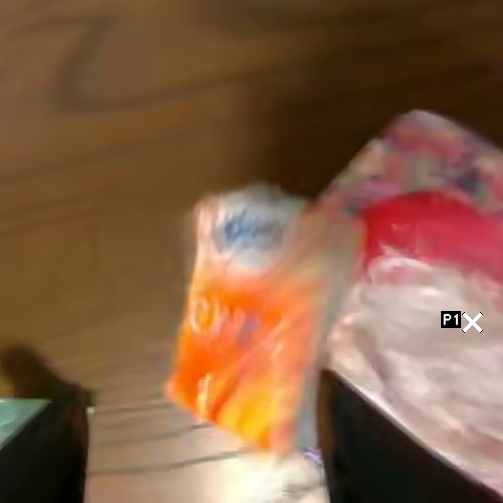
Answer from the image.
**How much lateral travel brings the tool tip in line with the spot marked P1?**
81 millimetres right

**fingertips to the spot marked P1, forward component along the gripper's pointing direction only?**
38 millimetres

